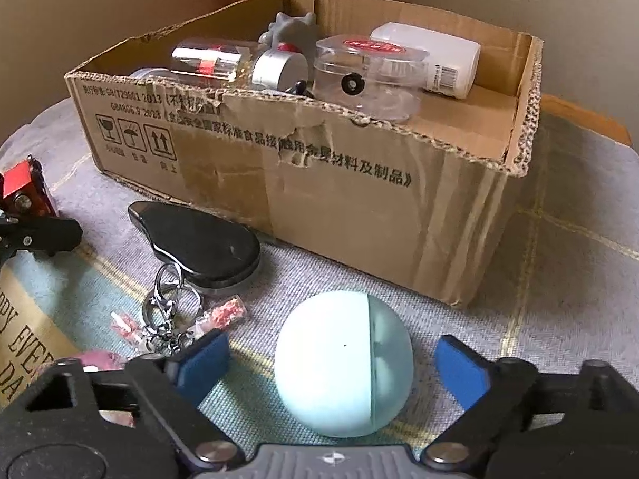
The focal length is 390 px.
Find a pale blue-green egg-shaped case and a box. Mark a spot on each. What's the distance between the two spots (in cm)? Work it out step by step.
Pale blue-green egg-shaped case: at (345, 362), depth ≈ 13.2 cm
Box: at (347, 181), depth ≈ 14.5 cm
Gap in the image plane ≈ 6.5 cm
Depth gap = 14.5 - 13.2 = 1.3 cm
Total distance = √(gap in the image plane² + depth gap²) = √(6.5² + 1.3²) = 6.6 cm
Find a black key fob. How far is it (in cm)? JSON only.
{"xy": [200, 244], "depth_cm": 18.0}
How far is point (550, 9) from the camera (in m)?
0.625
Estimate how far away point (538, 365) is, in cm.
15.3
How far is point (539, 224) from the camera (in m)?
0.214
